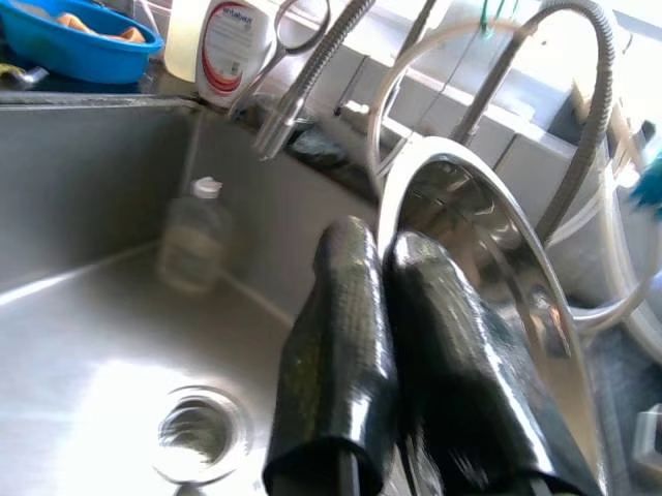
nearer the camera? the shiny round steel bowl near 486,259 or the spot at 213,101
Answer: shiny round steel bowl near 486,259
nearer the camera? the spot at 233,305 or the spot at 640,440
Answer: spot at 640,440
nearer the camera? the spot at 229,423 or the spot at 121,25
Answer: spot at 229,423
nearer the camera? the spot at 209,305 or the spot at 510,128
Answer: spot at 510,128
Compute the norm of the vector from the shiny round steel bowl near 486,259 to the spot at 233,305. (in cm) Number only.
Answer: 46.3
